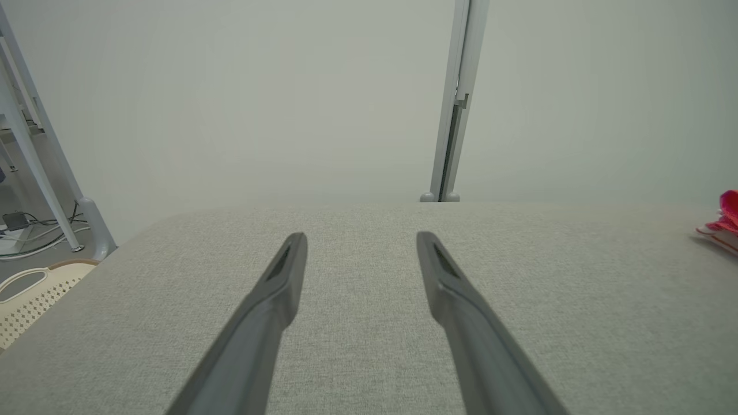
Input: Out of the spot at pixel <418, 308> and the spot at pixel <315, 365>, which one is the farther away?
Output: The spot at pixel <418, 308> is the more distant one.
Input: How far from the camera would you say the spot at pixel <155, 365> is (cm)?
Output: The camera is 21.1 cm from the spot at pixel <155, 365>.
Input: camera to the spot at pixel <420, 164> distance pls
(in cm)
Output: Around 77.9 cm.
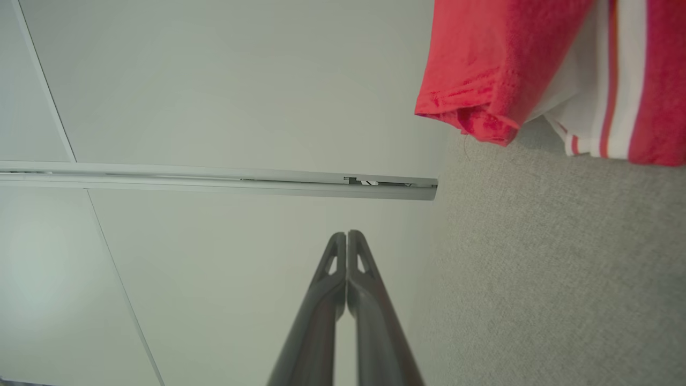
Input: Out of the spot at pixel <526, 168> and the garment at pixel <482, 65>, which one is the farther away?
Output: The spot at pixel <526, 168> is the more distant one.
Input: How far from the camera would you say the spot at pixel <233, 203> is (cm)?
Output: The camera is 78.0 cm from the spot at pixel <233, 203>.
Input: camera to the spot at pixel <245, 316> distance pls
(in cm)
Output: Around 96.4 cm.
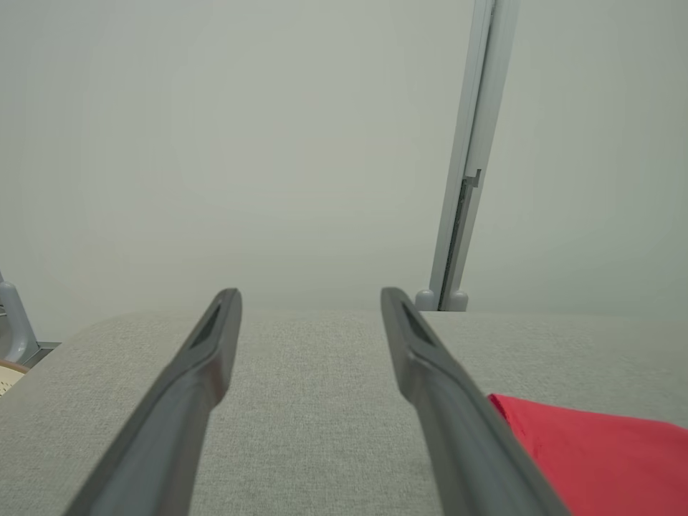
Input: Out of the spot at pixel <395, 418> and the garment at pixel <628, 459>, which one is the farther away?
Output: The spot at pixel <395, 418> is the more distant one.
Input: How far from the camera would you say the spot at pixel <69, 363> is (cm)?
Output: The camera is 34.5 cm from the spot at pixel <69, 363>.
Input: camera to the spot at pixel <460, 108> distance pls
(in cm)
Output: Around 66.8 cm.
